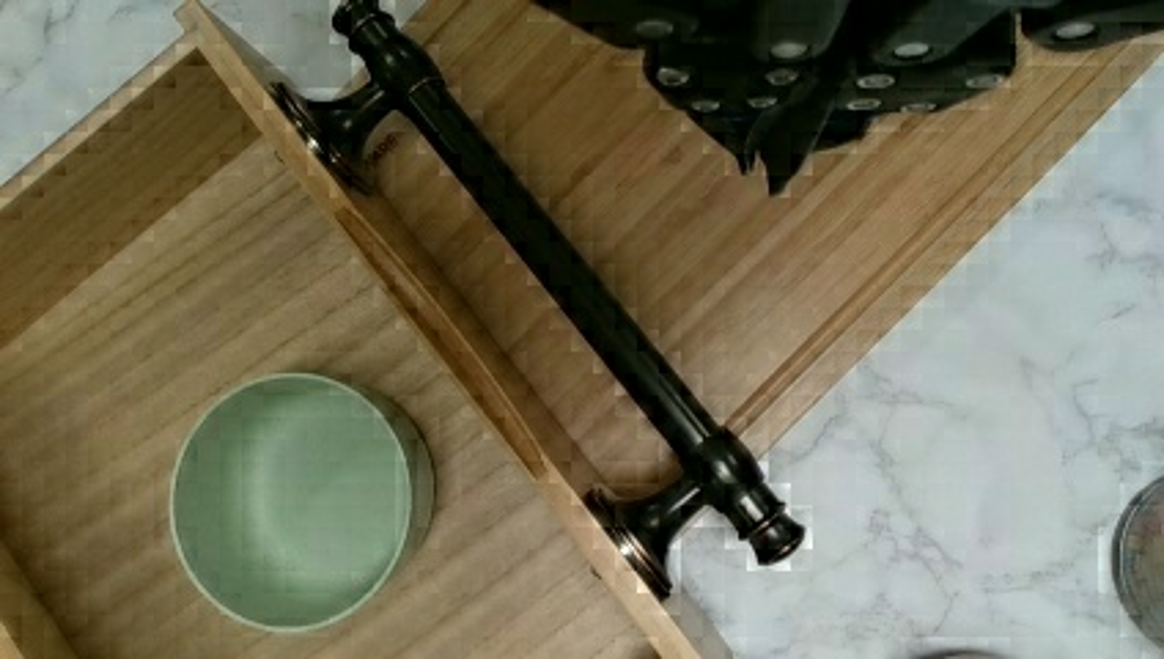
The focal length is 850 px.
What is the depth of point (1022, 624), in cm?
41.9
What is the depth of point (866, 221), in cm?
43.6
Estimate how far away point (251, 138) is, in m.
0.443
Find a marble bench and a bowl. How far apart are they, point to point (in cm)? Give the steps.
Marble bench: at (989, 454), depth ≈ 42.9 cm
Bowl: at (295, 501), depth ≈ 42.4 cm
Gap in the image plane ≈ 34.9 cm
Depth gap = 42.9 - 42.4 = 0.5 cm
Straight-line distance = √(gap in the image plane² + depth gap²) = √(34.9² + 0.5²) = 34.9 cm
